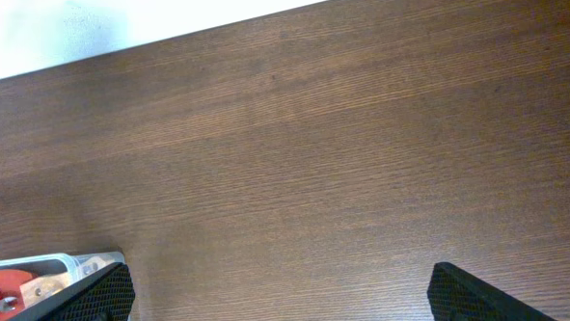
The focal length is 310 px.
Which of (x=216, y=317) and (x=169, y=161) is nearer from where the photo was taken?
(x=216, y=317)

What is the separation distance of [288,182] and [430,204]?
163 millimetres

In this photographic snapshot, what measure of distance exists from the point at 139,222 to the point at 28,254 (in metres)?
0.165

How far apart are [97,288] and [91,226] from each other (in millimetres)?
388

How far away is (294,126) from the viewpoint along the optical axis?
38.8 cm

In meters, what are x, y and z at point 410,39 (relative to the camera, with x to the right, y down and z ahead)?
(0.154, -0.149, 0.388)

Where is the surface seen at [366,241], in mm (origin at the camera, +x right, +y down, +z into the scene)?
(92, 93, 358)

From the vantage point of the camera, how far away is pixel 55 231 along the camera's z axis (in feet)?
1.328

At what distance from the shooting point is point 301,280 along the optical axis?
1.182 ft

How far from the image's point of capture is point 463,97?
0.370m

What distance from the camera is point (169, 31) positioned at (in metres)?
0.416

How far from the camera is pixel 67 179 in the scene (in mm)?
414

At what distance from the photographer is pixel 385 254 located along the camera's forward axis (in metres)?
0.354

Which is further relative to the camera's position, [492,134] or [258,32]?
[258,32]

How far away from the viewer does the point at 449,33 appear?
383mm

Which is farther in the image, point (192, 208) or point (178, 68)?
point (178, 68)

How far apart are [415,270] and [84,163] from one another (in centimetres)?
43.8

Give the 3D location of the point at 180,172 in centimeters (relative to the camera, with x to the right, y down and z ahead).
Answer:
(-13.3, 1.5, 39.6)

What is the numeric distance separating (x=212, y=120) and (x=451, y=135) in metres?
0.289

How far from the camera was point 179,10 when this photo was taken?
0.380 metres

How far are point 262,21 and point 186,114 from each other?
0.159 meters
